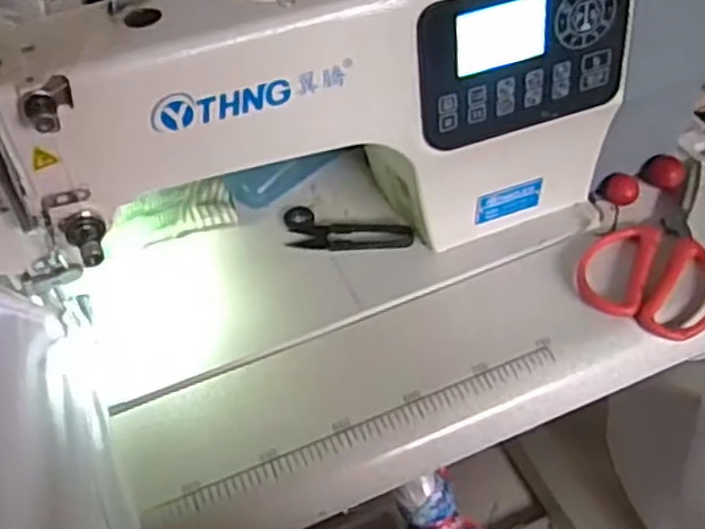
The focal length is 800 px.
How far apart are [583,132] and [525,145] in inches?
1.99

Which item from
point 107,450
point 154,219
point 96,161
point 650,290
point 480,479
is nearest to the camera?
point 96,161

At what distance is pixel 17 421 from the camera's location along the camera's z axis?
0.519 meters

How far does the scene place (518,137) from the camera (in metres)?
0.573

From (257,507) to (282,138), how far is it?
231 millimetres

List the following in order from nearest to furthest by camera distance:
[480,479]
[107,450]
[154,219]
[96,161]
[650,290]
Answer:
[96,161]
[107,450]
[650,290]
[154,219]
[480,479]

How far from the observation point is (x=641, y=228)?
0.629m

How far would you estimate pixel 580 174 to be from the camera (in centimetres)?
63.6

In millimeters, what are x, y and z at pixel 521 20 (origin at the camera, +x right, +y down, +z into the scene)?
(105, -153, 497)

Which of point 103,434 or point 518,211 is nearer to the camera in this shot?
point 103,434

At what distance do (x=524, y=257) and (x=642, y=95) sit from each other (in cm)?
15.9

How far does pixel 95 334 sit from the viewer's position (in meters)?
0.585

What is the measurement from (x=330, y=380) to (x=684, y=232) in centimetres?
30.4

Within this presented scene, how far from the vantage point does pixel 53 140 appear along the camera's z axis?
17.40 inches

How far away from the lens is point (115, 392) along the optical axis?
547 millimetres

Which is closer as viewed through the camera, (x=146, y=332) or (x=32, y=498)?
(x=32, y=498)

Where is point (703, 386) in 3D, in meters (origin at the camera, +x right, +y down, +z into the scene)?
(0.378, 0.130, 0.877)

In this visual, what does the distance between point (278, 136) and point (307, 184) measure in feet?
0.616

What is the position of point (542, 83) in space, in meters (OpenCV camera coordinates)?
(0.127, -0.121, 0.534)

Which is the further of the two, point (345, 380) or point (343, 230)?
point (343, 230)

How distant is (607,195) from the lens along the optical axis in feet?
2.166

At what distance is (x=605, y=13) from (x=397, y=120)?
0.500 ft

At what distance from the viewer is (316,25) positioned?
17.90 inches
